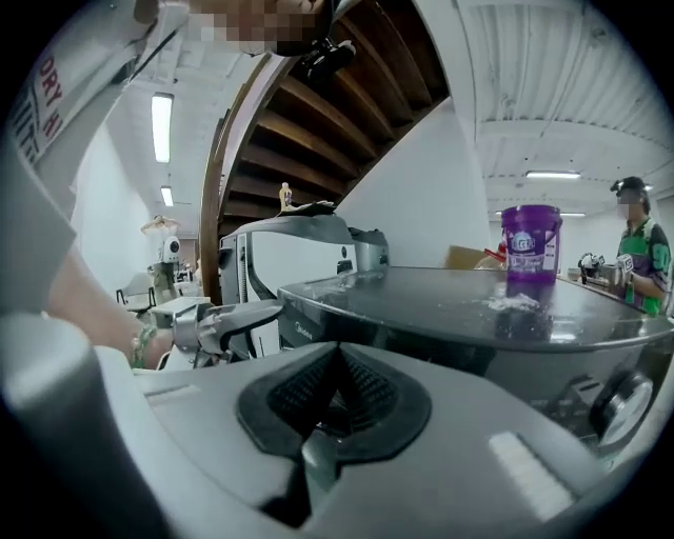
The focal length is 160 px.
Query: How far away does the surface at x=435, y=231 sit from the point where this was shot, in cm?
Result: From the viewpoint of this photo, the surface at x=435, y=231 is 131.1cm away.
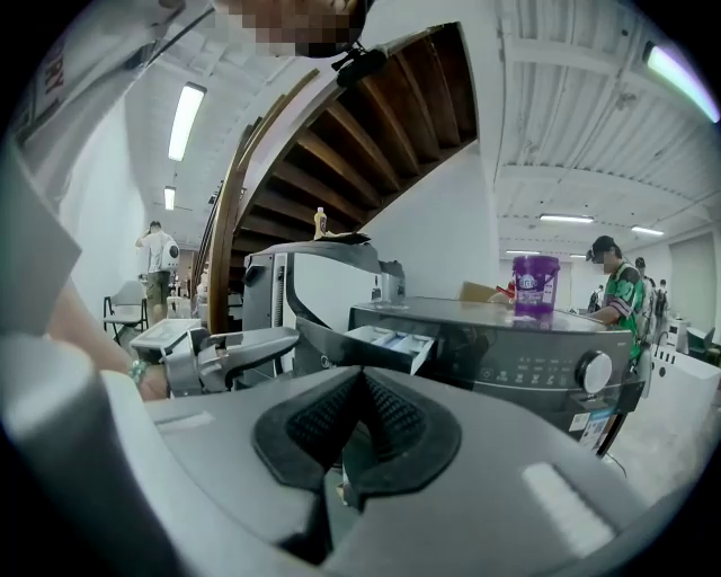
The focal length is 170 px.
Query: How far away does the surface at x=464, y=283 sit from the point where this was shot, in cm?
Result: From the viewpoint of this photo, the surface at x=464, y=283 is 122.2cm away.
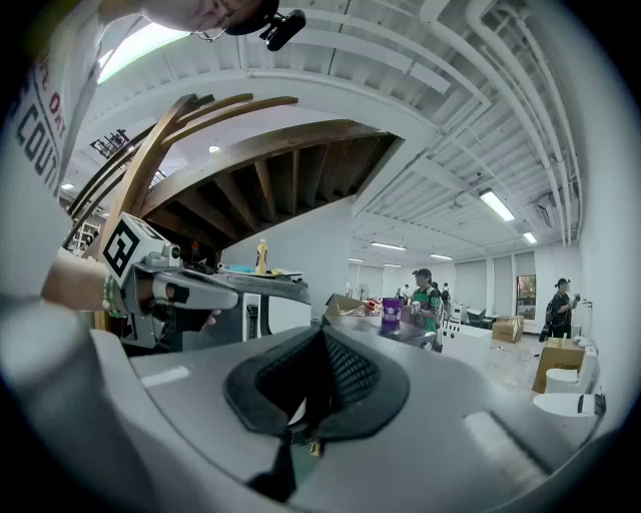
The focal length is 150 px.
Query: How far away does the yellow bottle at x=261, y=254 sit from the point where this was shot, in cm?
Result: From the viewpoint of this photo, the yellow bottle at x=261, y=254 is 89.7cm away.
